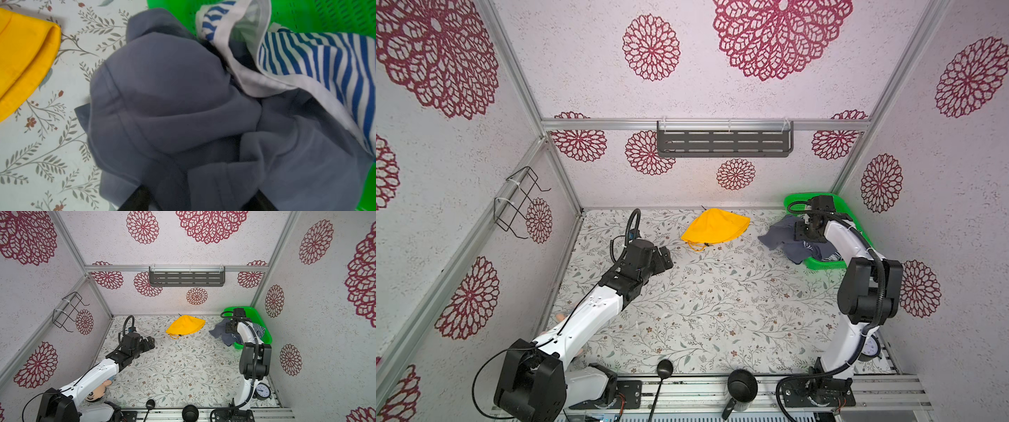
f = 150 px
In the gripper's forward direction, the gap from the tips to the green basket at [334, 1] measures 182 millimeters.
Lining my fingers up with the green basket at [334, 1] takes a sideways move of 183 millimeters to the right.
In the end effector frame, the vertical misalignment between the approach axis and the green basket at [334, 1] is 120 millimeters up.
